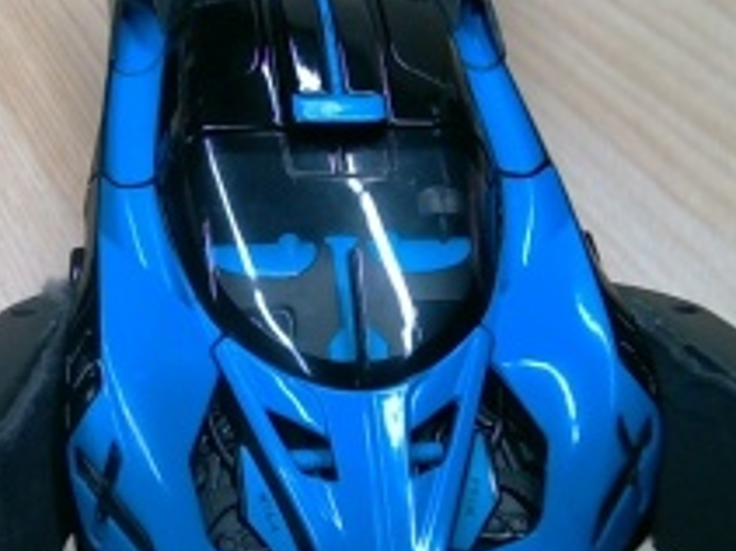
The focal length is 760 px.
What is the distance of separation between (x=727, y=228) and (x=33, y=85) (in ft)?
0.447

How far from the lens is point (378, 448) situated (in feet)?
0.225

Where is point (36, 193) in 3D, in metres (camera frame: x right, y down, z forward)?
(-0.062, -0.015, 0.137)

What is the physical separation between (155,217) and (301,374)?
2.3 cm

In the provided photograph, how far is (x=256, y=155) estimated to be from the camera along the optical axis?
0.256 ft

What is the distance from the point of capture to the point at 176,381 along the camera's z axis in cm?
7.0

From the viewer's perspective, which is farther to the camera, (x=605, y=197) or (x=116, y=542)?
(x=605, y=197)

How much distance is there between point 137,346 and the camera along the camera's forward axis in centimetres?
7.1

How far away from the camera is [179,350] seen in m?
0.071

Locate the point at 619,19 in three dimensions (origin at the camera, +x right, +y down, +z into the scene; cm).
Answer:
(5.3, -5.5, 16.9)

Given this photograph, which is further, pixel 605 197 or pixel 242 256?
pixel 605 197

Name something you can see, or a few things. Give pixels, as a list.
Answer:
- car (326, 210)

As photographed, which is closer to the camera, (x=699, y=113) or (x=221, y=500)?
(x=221, y=500)

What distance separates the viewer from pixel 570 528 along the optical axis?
0.072 meters

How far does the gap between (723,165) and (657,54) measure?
30mm

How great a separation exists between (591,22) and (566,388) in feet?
0.379

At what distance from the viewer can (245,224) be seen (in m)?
0.075

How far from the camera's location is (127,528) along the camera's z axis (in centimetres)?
6.5
